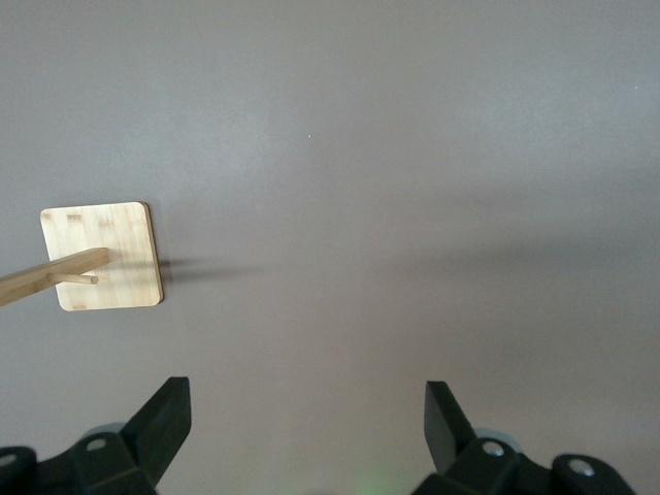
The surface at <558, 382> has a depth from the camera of 63.5 centimeters.
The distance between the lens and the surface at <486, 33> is 53.6 centimeters.
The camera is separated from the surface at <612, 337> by 61.9 centimeters.
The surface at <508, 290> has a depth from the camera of 60.7 centimeters.
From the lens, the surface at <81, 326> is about 63.0 centimeters away.
